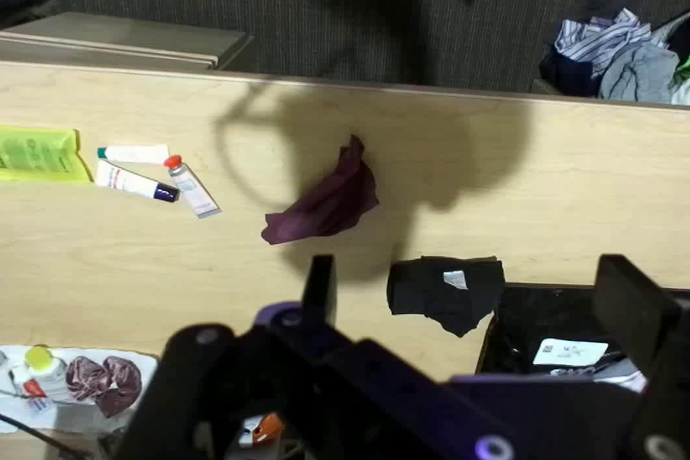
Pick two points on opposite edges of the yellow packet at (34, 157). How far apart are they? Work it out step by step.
Real size ≈ 5.6 cm
Edge pixels: (34, 180), (36, 128)
Size in the image = √((36 − 34)² + (180 − 128)²) = 52 px
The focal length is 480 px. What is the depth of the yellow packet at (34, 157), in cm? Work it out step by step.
Depth = focal length × real size ÷ size in the image = 480 × 5.6 ÷ 52 = 51.7 cm
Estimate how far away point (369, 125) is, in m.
0.509
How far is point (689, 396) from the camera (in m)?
0.084
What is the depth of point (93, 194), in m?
0.535
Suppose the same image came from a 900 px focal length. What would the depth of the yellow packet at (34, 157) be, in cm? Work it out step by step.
Depth = focal length × real size ÷ size in the image = 900 × 5.6 ÷ 52 = 96.9 cm
